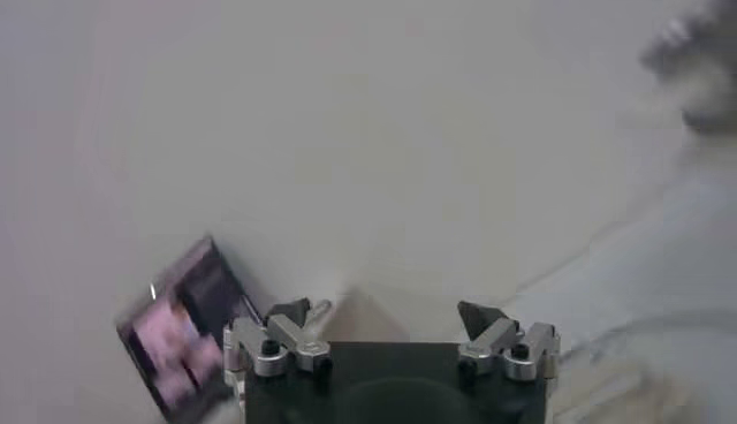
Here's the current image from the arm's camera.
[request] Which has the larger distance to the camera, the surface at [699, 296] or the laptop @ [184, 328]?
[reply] The laptop @ [184, 328] is the farther one.
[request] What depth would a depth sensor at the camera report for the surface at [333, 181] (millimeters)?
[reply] I'd estimate 741 mm.
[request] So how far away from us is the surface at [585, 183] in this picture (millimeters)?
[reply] That's 650 mm.
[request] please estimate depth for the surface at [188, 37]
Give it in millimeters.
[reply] The depth is 771 mm.
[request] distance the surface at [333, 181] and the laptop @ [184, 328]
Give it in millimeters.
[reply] roughly 450 mm
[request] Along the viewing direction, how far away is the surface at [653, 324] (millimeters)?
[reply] Maybe 395 mm.
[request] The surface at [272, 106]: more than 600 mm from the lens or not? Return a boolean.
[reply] True
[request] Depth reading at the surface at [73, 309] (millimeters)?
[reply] That's 922 mm.
